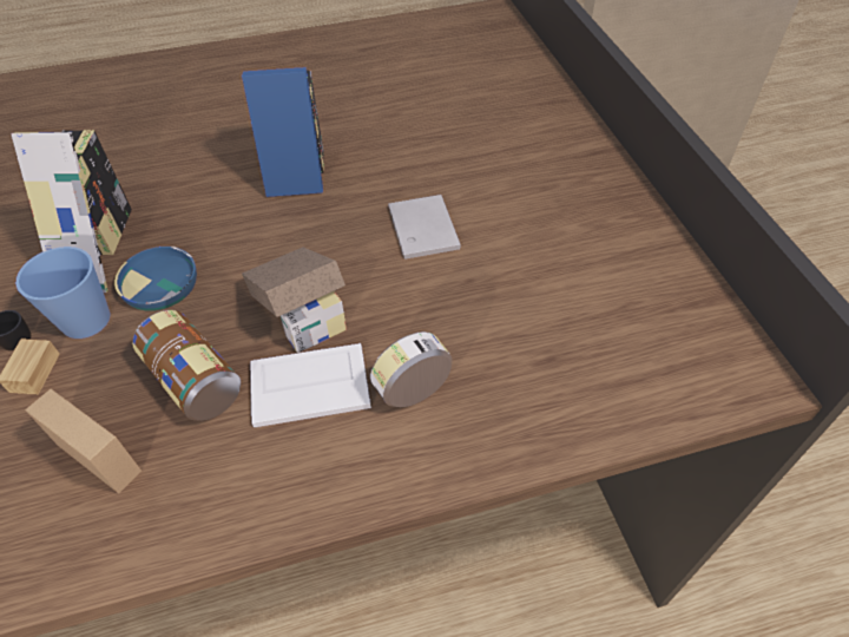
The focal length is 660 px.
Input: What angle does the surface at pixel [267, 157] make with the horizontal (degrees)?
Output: 77
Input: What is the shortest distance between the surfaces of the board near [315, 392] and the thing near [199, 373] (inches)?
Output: 0.5
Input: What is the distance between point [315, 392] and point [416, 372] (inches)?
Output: 5.0
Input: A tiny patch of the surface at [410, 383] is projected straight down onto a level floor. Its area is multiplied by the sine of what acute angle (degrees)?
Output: 0
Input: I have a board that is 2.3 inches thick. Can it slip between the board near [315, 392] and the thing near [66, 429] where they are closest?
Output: Yes.
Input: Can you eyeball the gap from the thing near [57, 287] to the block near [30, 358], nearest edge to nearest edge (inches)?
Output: 0.8
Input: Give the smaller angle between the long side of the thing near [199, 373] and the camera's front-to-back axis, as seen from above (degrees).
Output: 41
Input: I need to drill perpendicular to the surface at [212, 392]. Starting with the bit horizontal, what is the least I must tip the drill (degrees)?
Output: 0
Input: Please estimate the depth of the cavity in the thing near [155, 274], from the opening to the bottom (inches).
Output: 0.5
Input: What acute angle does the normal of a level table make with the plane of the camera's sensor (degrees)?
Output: 51
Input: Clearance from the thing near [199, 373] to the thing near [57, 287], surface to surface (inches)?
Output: 3.0
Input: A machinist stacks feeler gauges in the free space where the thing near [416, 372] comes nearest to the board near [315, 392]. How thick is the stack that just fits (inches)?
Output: 0.6
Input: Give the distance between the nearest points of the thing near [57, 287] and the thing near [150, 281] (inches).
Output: 0.6
